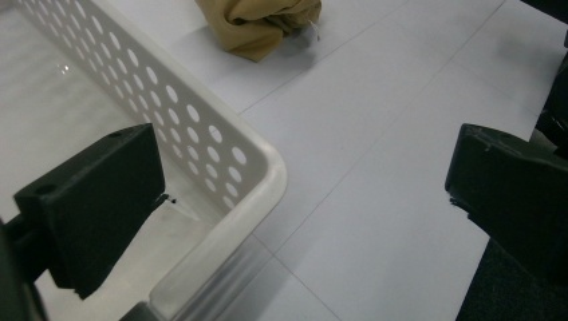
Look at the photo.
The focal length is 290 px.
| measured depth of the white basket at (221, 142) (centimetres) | 13.0 |
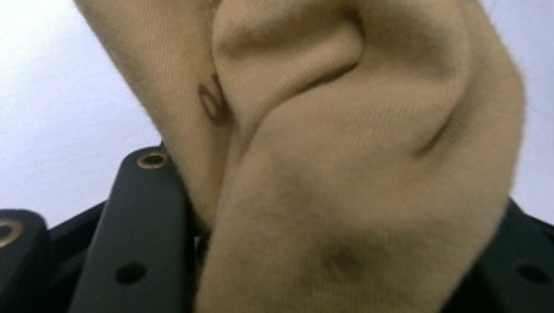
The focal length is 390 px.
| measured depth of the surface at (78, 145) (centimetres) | 18.7 |
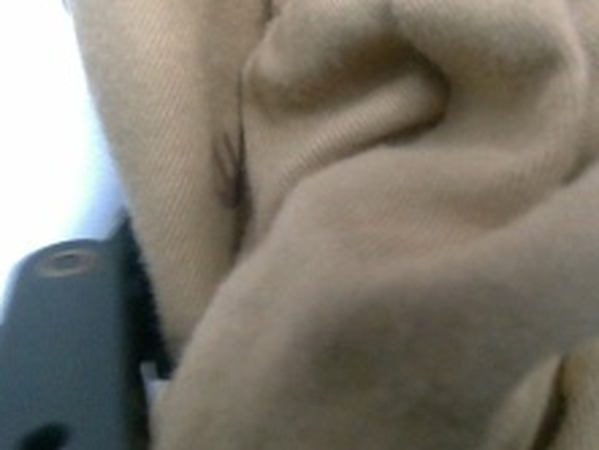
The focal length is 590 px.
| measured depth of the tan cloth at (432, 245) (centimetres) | 6.1 |
